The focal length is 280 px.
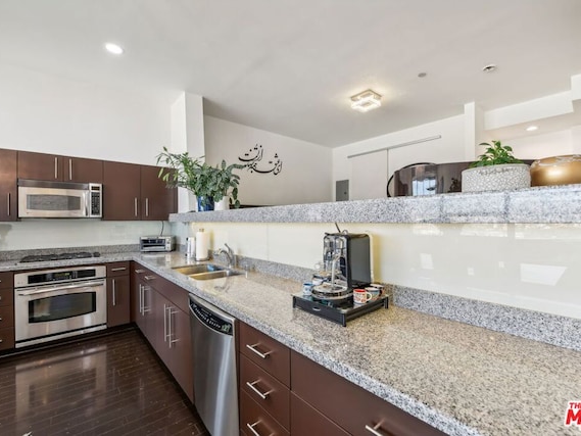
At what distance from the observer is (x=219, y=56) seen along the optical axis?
107 inches

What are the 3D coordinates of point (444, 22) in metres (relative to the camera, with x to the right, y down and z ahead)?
(1.26, -1.60, 2.30)

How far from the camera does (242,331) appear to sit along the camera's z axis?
122cm

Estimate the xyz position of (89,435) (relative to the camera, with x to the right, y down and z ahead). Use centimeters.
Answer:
(-118, 128, 162)

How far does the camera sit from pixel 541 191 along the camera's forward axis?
756 mm

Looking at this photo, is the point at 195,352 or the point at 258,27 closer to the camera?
the point at 195,352

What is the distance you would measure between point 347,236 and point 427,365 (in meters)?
0.54

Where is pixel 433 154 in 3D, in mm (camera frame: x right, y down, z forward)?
(2340, -1038, 4599)

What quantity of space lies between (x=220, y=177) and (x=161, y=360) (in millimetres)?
1714

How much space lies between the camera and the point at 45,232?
10.2 ft

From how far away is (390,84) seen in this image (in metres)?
3.35

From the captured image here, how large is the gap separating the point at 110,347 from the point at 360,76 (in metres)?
3.88

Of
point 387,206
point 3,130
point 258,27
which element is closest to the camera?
point 387,206

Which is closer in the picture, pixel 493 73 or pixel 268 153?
pixel 493 73

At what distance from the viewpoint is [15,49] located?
258 centimetres

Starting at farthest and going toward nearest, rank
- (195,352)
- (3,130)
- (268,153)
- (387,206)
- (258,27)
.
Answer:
(268,153) > (3,130) > (258,27) > (195,352) > (387,206)

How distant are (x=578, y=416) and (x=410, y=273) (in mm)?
667

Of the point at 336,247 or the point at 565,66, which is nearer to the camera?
the point at 336,247

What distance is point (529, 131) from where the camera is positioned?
4.03m

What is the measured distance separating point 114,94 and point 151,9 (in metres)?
1.76

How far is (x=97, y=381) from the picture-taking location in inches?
84.5

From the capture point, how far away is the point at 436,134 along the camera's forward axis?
4.54 meters

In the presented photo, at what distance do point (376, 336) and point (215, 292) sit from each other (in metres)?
0.92
